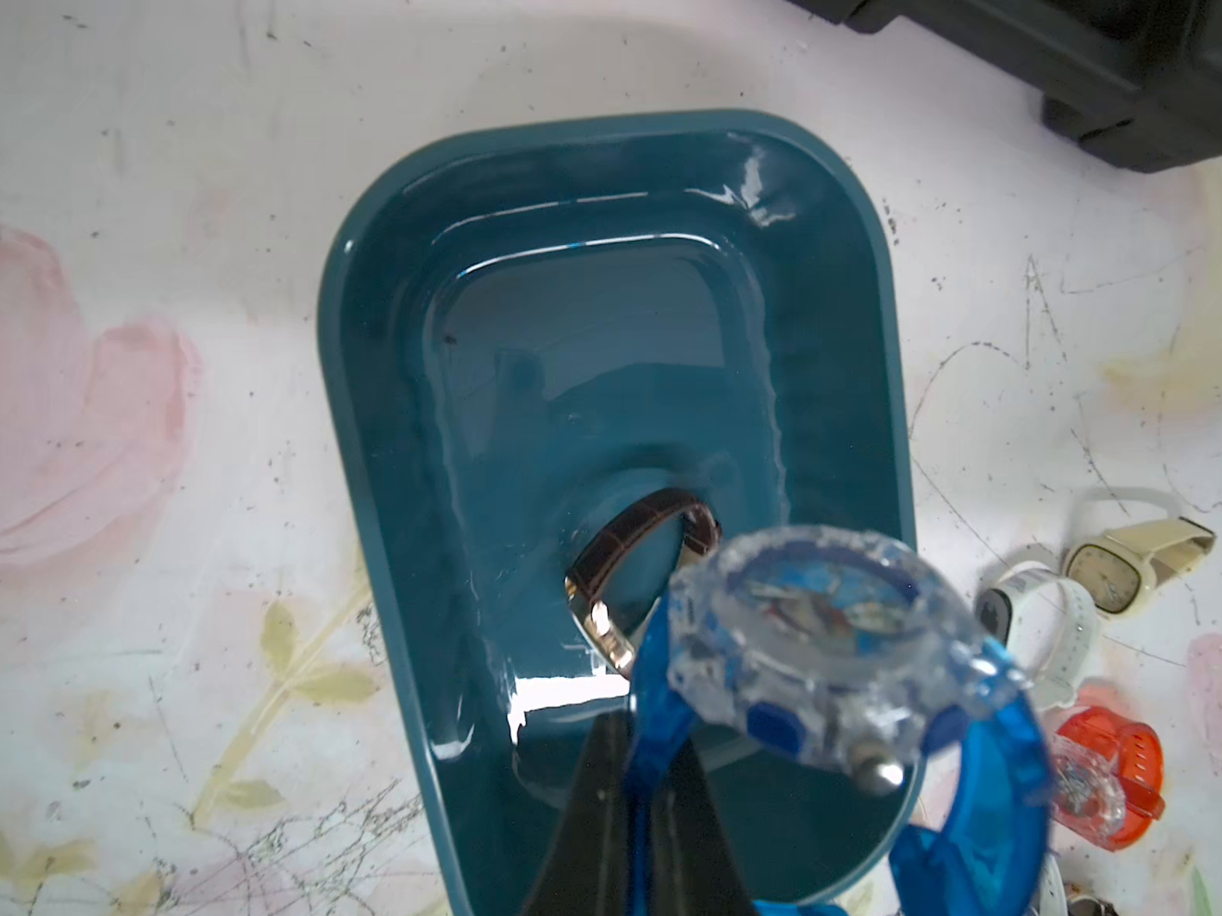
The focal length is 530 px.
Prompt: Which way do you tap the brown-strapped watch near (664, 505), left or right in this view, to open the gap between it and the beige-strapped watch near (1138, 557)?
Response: Left.

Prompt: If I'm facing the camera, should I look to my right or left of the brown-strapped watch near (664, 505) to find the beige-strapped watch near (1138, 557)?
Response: Left.

